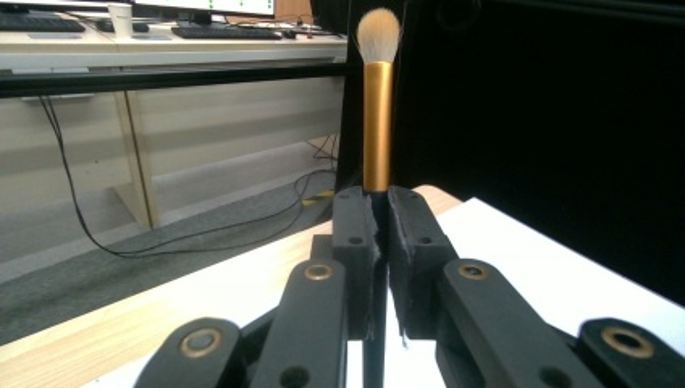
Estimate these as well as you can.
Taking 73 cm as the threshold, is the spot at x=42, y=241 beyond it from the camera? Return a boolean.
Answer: True
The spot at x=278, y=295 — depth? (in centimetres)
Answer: It's 40.7 cm away.
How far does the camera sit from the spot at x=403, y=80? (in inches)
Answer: The camera is 55.4 in from the spot at x=403, y=80.
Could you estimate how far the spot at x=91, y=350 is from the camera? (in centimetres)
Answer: 32.9 cm or so.
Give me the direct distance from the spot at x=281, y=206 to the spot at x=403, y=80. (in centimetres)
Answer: ~82.9 cm
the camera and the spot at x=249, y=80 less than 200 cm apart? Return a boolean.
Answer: True
